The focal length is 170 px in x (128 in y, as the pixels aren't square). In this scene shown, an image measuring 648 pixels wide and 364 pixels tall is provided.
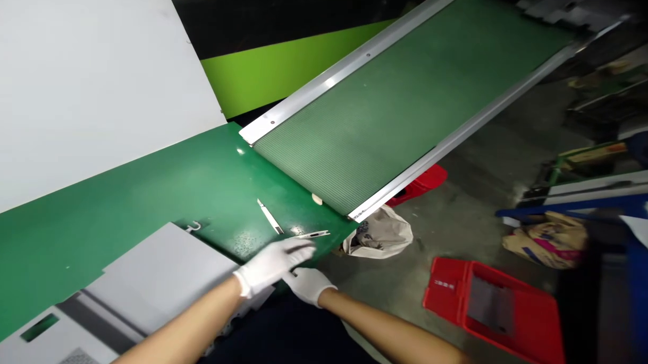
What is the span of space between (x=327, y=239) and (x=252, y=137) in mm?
483

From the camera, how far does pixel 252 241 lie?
1.569 ft

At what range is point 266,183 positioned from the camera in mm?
581

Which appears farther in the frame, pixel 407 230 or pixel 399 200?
pixel 399 200

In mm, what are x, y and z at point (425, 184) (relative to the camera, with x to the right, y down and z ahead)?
(651, 19, 1160)

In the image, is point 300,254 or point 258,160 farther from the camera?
point 258,160

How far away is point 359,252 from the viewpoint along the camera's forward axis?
2.303 feet

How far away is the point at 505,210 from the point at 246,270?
280.3 centimetres

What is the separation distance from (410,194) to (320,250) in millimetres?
1000

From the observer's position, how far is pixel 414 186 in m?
1.19

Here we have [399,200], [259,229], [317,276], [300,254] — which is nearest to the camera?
[300,254]

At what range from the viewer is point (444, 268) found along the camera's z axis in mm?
1378

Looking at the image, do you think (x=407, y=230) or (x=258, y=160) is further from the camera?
(x=407, y=230)

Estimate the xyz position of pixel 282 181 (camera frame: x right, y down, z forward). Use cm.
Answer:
(-14.9, -0.3, 59.9)

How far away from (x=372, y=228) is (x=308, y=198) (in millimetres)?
720

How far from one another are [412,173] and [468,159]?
6.911 feet

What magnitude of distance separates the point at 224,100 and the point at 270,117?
0.23 metres

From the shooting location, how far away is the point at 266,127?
1.683 ft

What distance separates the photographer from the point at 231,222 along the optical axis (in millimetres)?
491

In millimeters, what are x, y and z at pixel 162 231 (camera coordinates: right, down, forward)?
(-409, 167, 387)

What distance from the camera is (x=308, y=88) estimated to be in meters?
0.51

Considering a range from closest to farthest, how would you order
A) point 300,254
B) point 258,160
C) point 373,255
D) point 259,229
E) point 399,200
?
point 300,254 → point 259,229 → point 258,160 → point 373,255 → point 399,200

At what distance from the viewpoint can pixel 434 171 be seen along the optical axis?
1.22 meters
